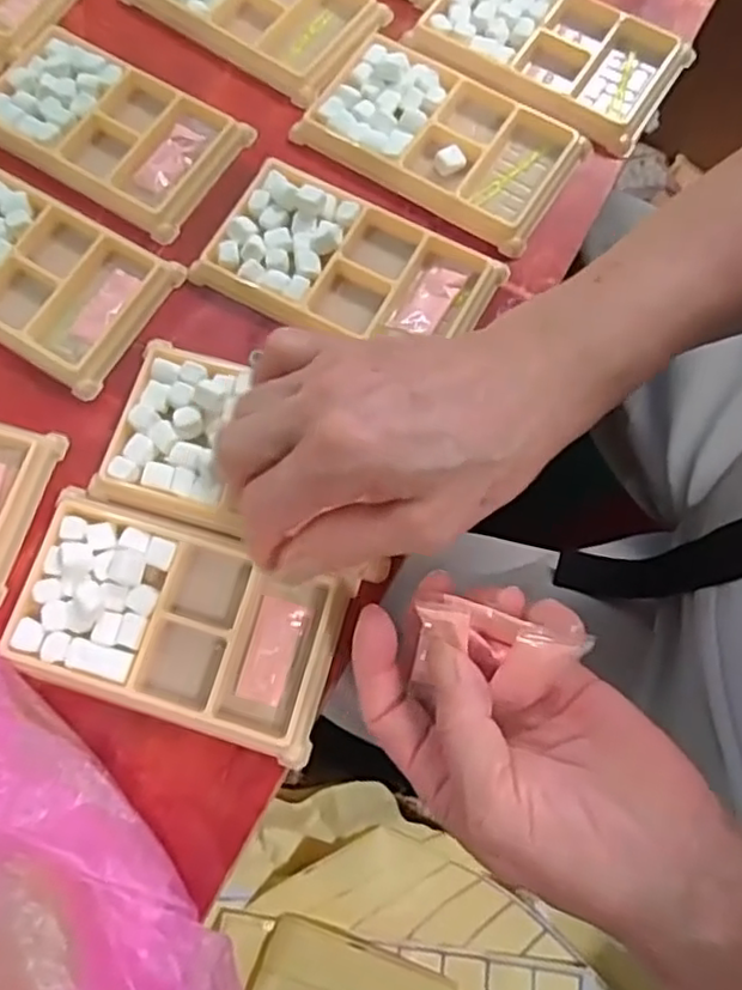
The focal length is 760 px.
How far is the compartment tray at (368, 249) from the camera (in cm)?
36.7
